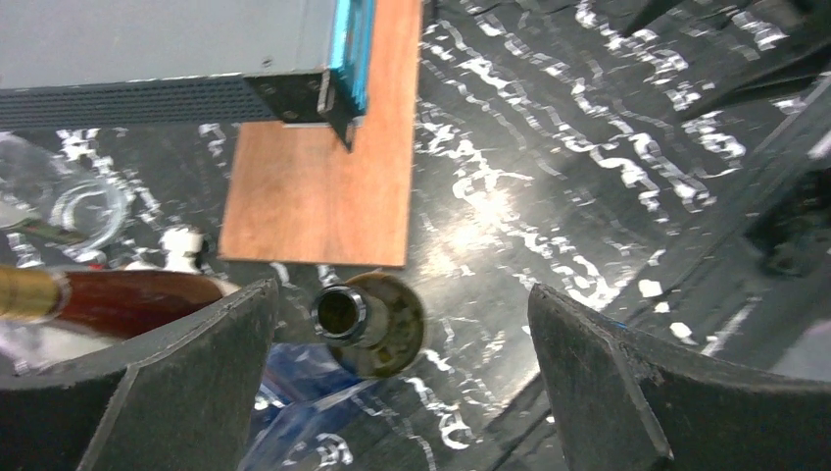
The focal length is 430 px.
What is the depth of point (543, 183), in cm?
50.1
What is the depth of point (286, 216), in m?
0.502
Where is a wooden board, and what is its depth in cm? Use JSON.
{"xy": [318, 198], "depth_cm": 50.4}
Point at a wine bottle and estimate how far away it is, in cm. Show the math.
Location: (117, 303)
Edges: (110, 335), (112, 271)
Span in the image = √((112 - 110)² + (335 - 271)²) = 64 px
True span ≈ 4.4 cm
Distance from the camera = focal length × true span / span in the image = 430 × 4.4 / 64 = 29.6 cm
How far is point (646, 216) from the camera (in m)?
0.482
